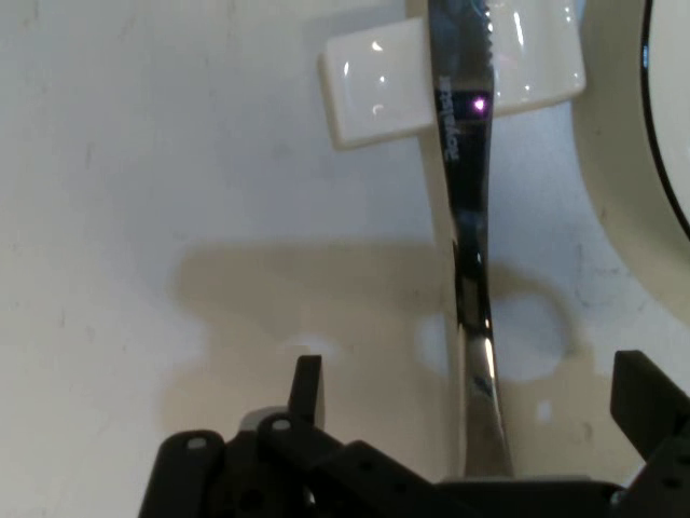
Tell me the distance between the camera and the table knife at pixel (465, 271). Reply in plain English.
Looks like 8.3 inches.
Tell me the distance between the camera and the surface at (12, 58). Reply in plain English.
Looks like 8.7 inches.
Tell me the distance between the camera and the surface at (242, 282). Reply in plain English.
Looks like 8.8 inches.
